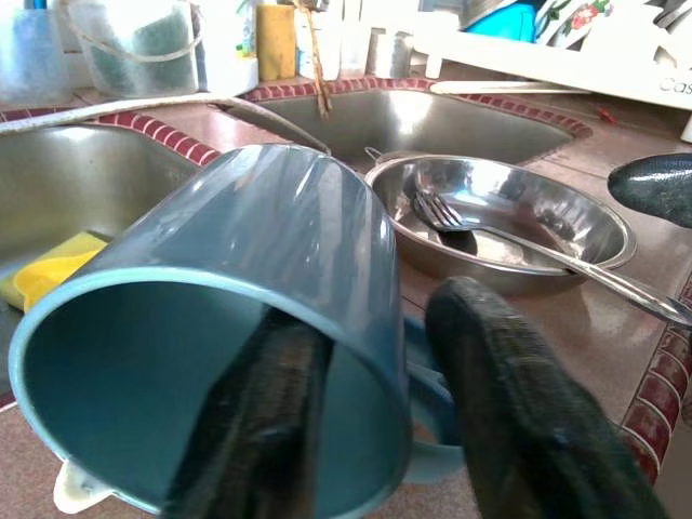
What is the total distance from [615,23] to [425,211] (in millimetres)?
492

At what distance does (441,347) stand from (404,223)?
0.596 ft

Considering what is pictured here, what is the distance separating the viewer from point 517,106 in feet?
2.137

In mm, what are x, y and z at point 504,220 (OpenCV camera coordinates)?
(100, -25, 286)

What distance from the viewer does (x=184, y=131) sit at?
38.6cm

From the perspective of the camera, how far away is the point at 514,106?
65.2cm

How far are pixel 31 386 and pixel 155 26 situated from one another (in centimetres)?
40.6

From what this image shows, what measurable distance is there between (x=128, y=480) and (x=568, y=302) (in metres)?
0.197

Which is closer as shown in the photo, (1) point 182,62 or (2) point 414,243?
(2) point 414,243

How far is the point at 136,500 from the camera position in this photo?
10.8 cm

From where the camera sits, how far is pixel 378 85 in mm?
700

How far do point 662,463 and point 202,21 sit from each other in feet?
1.705

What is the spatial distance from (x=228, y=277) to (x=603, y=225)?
24.1cm

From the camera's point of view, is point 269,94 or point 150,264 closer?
point 150,264

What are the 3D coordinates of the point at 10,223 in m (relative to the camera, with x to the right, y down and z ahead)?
(-0.312, -0.032, 0.394)

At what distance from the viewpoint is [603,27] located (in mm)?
570

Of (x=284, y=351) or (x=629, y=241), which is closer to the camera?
(x=284, y=351)

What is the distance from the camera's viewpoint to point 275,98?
0.557 metres

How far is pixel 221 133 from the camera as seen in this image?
390 millimetres

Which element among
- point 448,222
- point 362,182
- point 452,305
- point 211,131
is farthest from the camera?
point 211,131

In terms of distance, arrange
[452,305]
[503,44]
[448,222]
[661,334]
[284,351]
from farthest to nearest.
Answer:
[503,44] > [448,222] > [661,334] > [452,305] > [284,351]

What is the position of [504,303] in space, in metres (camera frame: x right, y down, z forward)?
(0.029, 0.009, 0.084)

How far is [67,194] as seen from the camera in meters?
0.416
